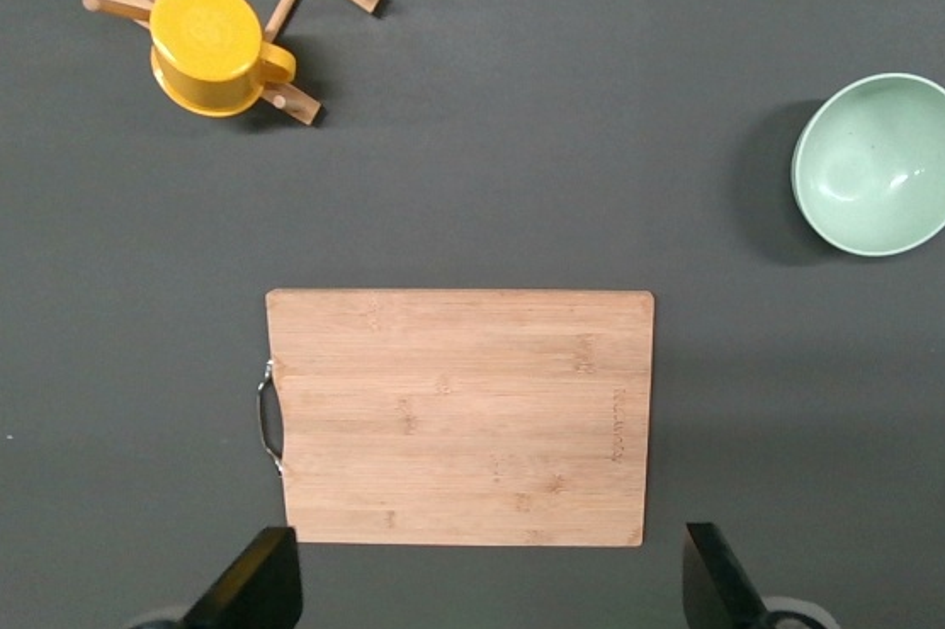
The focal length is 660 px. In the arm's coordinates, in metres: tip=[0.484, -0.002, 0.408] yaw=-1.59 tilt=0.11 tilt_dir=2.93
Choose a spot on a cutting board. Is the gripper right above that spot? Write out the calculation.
Cutting board: at (452, 417)
Going straight down, the gripper lands at: (533, 297)
Error right in the image ≈ -0.074 m
Error up in the image ≈ -0.108 m
Image right, in the arm's axes = (cos(yaw), sin(yaw)) = (cos(-1.59), sin(-1.59)) = (-0.019, -1.000)
Image up, in the arm's axes = (-sin(yaw), cos(yaw)) = (1.000, -0.019)
Move = error right × image right + error up × image up = -0.074 × (-0.019, -1.000) + (-0.108) × (1.000, -0.019) = (-0.107, 0.076) m
Target = tip + move = (0.484, -0.002) + (-0.107, 0.076) = (0.377, 0.074) m
Distance to move = √((-0.107)² + 0.076²) = 0.131 m
Lined up (within 0.02 m)? 0.131 ≥ 0.02, so no
